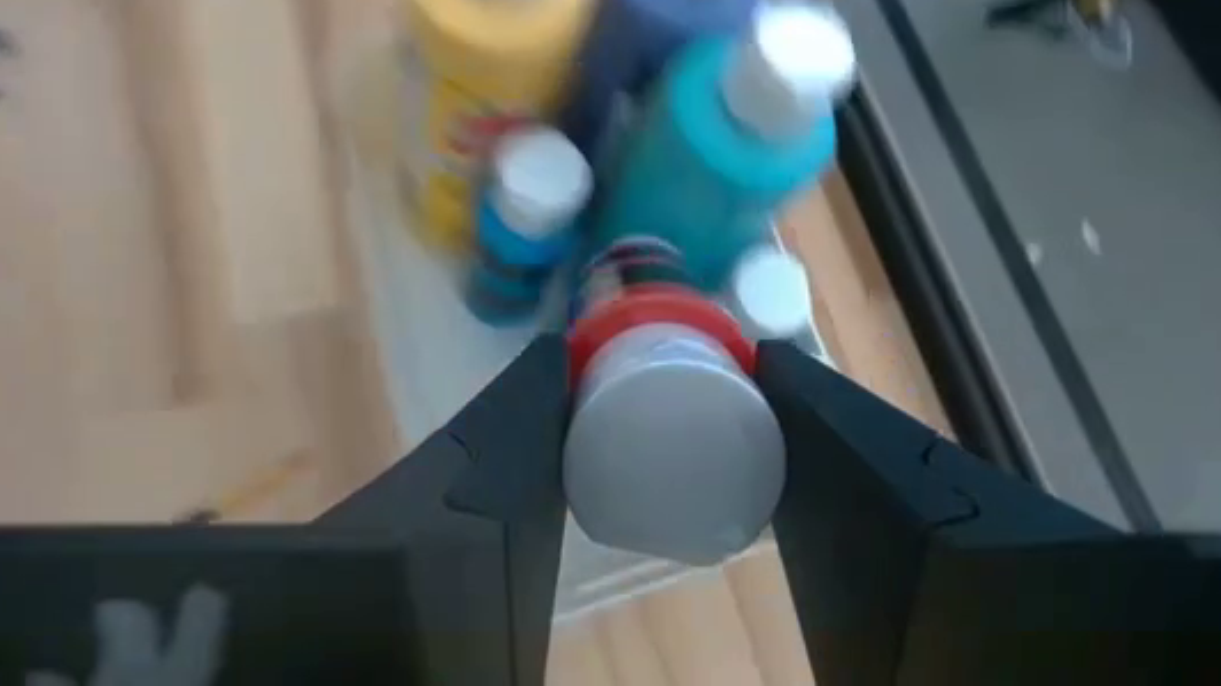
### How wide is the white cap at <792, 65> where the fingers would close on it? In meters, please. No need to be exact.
My estimate is 0.03 m.

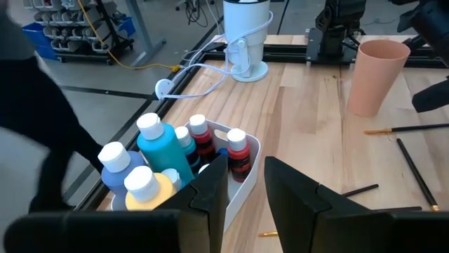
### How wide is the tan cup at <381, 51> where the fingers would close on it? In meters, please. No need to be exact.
My estimate is 0.07 m.

